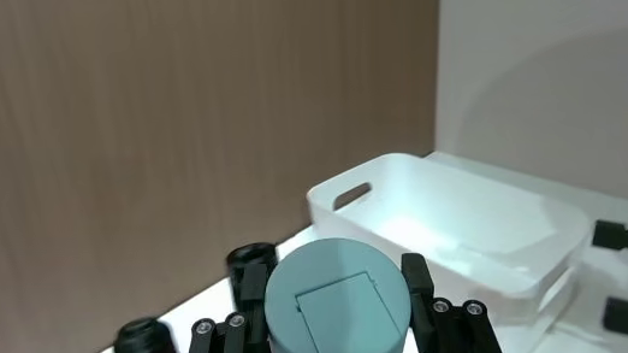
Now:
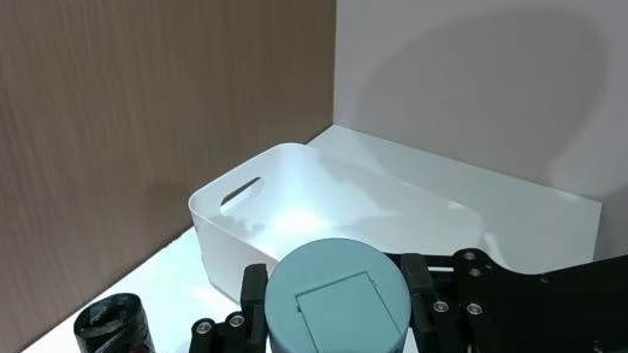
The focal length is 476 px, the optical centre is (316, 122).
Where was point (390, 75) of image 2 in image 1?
[493, 100]
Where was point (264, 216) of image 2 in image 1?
[373, 221]
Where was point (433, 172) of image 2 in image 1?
[539, 194]
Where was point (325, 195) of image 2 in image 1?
[430, 204]
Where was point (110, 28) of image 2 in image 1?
[251, 42]
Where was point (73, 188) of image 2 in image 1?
[214, 175]
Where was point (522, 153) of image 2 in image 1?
out of view
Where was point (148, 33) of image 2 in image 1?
[279, 48]
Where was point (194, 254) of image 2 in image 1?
hidden
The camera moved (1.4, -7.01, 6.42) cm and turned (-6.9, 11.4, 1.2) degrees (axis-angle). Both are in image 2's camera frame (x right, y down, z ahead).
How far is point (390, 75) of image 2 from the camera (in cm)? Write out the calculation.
Same point in image 1: (493, 100)
Lens distortion: small
With the camera's turn undone = (493, 100) rotated by (6.9, -11.4, -1.2) degrees = (392, 42)
Parallax in y = 42 − 75 = -33 px
Pixels from centre = 42 − 122 = -80 px
Depth = (focal length × move down − pixels from centre × move ahead) / parallax = (476 × (-7.01) − (-80) × 6.42) / (-33) = (-3336.76 − (-513.6)) / (-33) = -2823.16 / (-33) = 85.6 cm
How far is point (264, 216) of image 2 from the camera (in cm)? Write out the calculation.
Same point in image 1: (373, 221)
Lens distortion: small
With the camera's turn undone = (373, 221) rotated by (6.9, -11.4, -1.2) degrees = (279, 162)
Parallax in y = 162 − 216 = -54 px
Pixels from centre = 162 − 122 = 40 px
Depth = (focal length × move down − pixels from centre × move ahead) / parallax = (476 × (-7.01) − 40 × 6.42) / (-54) = (-3336.76 − 256.8) / (-54) = -3593.56 / (-54) = 66.5 cm
